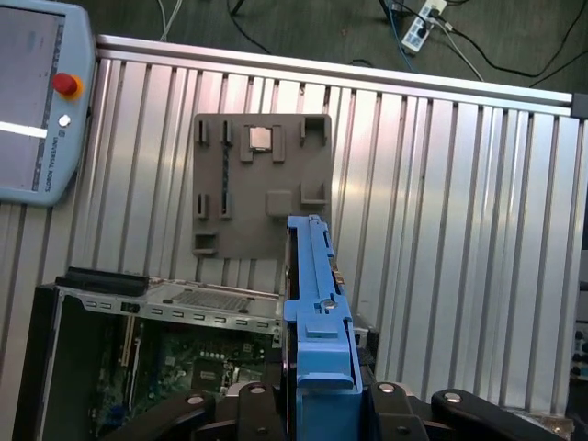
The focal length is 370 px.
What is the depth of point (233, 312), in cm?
38.1
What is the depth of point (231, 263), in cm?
55.1
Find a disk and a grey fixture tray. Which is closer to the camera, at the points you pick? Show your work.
Disk: pixel (317, 304), depth ≈ 15.0 cm
Grey fixture tray: pixel (262, 179), depth ≈ 54.7 cm
Comparison: 15.0 < 54.7
Closer: disk
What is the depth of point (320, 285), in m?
0.163
